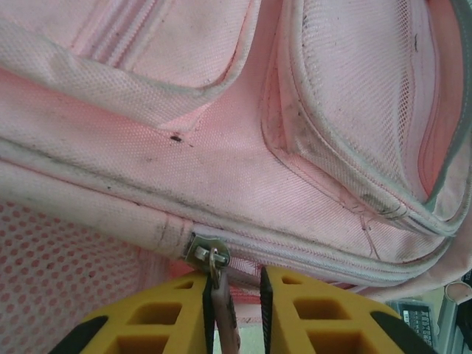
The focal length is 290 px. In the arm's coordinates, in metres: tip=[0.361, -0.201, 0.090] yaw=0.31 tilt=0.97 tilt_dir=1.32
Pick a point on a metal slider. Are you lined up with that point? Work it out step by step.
Metal slider: pixel (206, 253)
Where the gripper would land if lowered straight down: (239, 284)
Offset right in the image ≈ -0.017 m
Offset up in the image ≈ 0.010 m
Image right, in the arm's axes = (cos(yaw), sin(yaw)) = (cos(0.31), sin(0.31)) = (0.952, 0.305)
Image up, in the arm's axes = (-sin(yaw), cos(yaw)) = (-0.305, 0.952)
Move = offset right × image right + offset up × image up = -0.017 × (0.952, 0.305) + 0.010 × (-0.305, 0.952) = (-0.019, 0.004) m
New position = tip + move = (0.361, -0.201) + (-0.019, 0.004) = (0.342, -0.197) m
Distance to move = √((-0.019)² + 0.004²) = 0.019 m
Lined up (within 0.02 m)? 0.019 < 0.02, so yes
